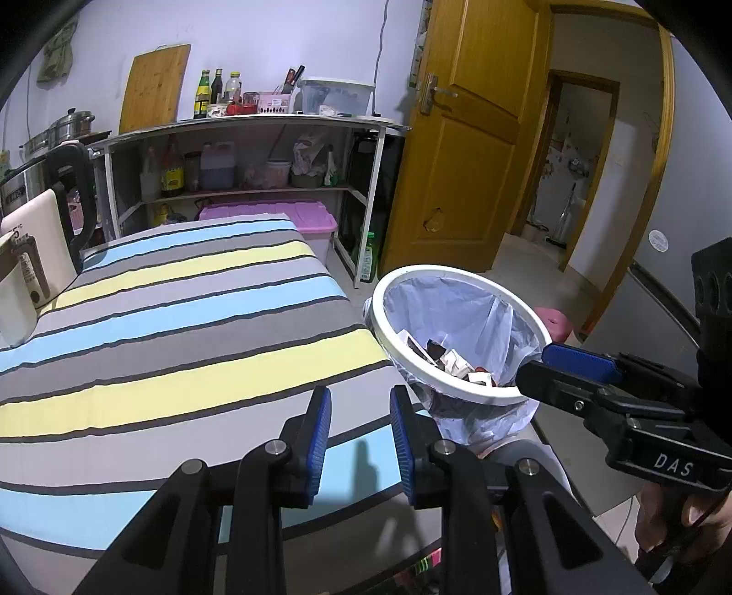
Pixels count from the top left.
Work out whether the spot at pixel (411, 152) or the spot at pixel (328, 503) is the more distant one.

the spot at pixel (411, 152)

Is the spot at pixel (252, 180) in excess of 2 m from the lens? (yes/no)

no

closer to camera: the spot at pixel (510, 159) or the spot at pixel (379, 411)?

the spot at pixel (379, 411)

